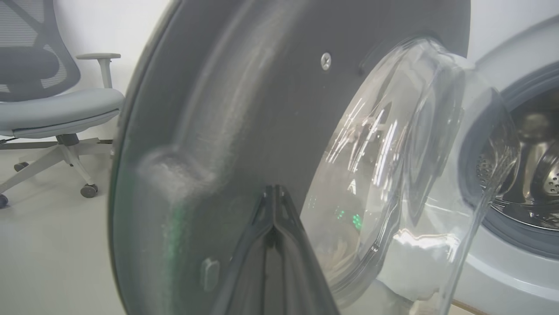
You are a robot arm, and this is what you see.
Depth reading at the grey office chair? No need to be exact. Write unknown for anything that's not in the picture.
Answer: about 33 inches
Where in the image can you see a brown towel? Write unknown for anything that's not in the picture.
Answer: unknown
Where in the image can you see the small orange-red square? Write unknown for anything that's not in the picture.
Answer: unknown
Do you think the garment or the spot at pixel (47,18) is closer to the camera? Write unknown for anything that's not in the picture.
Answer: unknown
